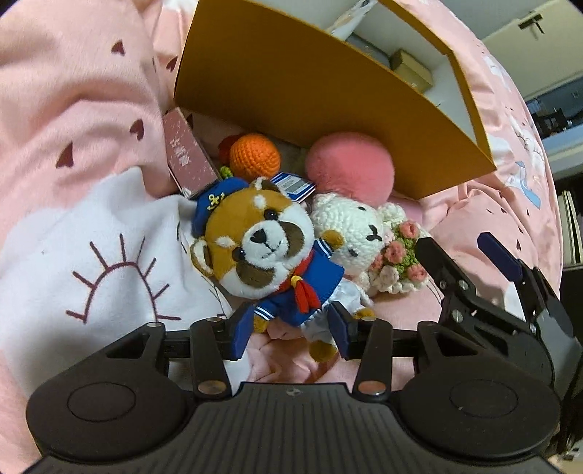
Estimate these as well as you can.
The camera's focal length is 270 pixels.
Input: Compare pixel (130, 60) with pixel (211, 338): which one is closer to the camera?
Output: pixel (211, 338)
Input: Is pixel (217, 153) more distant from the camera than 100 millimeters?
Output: Yes
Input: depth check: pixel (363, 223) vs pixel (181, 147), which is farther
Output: pixel (363, 223)
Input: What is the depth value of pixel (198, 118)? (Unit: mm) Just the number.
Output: 211
